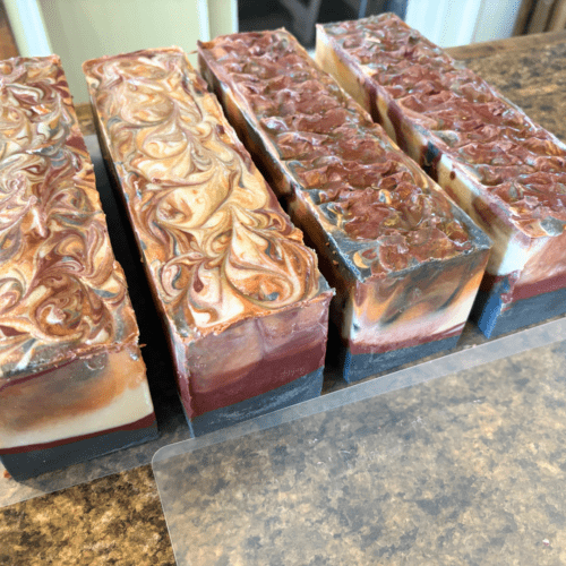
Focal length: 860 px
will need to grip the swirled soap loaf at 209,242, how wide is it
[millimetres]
78 mm
